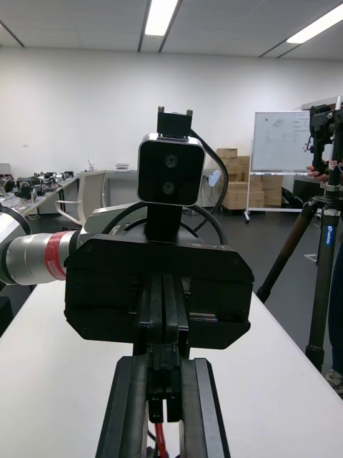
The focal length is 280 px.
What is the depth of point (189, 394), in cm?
8.5
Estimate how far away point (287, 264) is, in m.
3.10
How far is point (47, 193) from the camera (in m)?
3.07
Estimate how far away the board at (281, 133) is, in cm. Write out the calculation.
True span ≈ 88.6 cm
Endpoints: (281, 111), (281, 171)
Span in the image = 171 − 111 = 60 px
Distance = focal length × true span ÷ span in the image = 280 × 88.6 ÷ 60 = 413.5 cm
